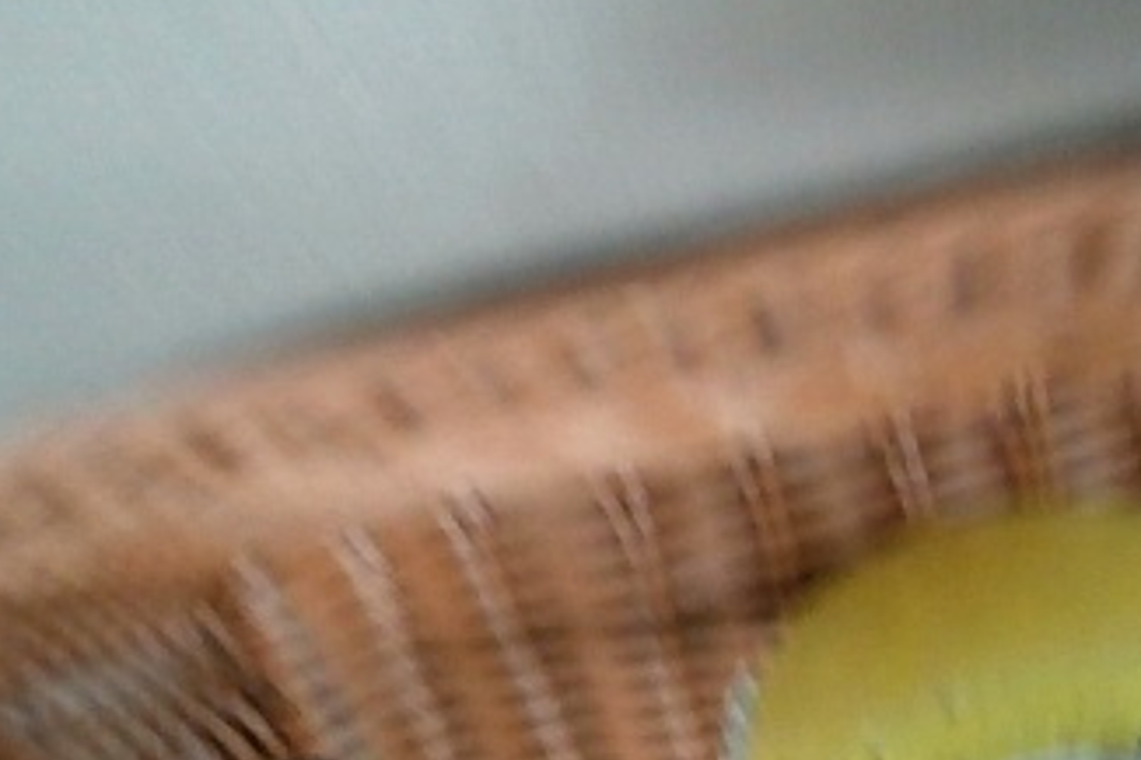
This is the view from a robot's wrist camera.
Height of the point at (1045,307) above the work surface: 2 inches
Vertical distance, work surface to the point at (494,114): 0 inches
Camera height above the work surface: 8 inches
